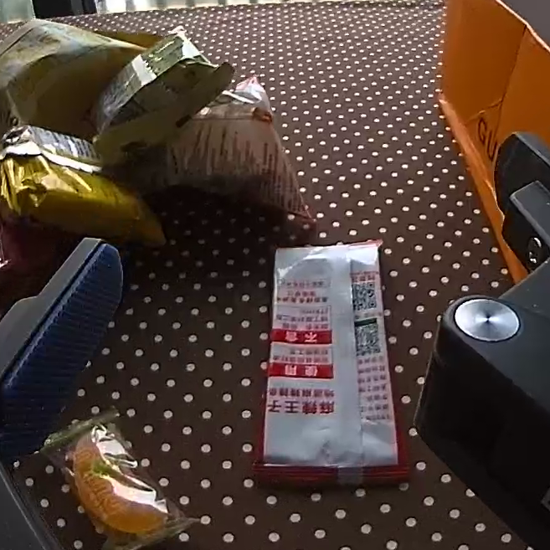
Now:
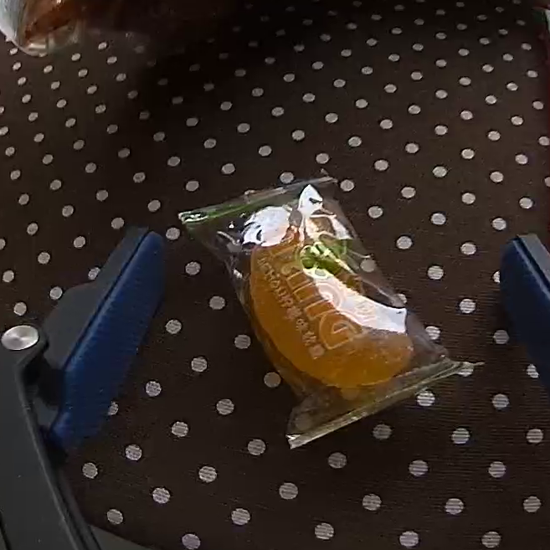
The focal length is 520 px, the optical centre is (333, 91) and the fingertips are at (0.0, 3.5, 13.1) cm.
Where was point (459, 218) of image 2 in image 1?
[200, 429]
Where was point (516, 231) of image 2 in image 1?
[238, 434]
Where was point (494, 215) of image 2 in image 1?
[223, 424]
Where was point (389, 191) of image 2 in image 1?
[156, 414]
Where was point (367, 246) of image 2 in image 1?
[141, 452]
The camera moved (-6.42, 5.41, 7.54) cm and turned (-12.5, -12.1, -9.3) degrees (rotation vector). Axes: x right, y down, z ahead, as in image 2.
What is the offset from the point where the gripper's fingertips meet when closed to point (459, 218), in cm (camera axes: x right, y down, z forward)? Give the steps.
Same point in image 1: (200, 429)
Lens distortion: too large to triangulate
Depth ~ 13.0 cm
Right of the camera ~ 3.3 cm
Down from the camera ~ 3.3 cm
Offset = (right, down, depth) - fingertips = (3.3, 3.3, 13.0) - (0.0, 3.5, 13.1) = (3.3, -0.2, -0.1) cm
Between the fingers? maybe
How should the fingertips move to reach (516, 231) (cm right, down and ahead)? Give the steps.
Same point in image 1: (238, 434)
Lens distortion: too large to triangulate
Depth ~ 12.6 cm
Right of the camera ~ 4.8 cm
Down from the camera ~ 3.6 cm
Offset = (right, down, depth) - fingertips = (4.8, 3.6, 12.6) - (0.0, 3.5, 13.1) = (4.8, 0.1, -0.5) cm
Between the fingers? maybe
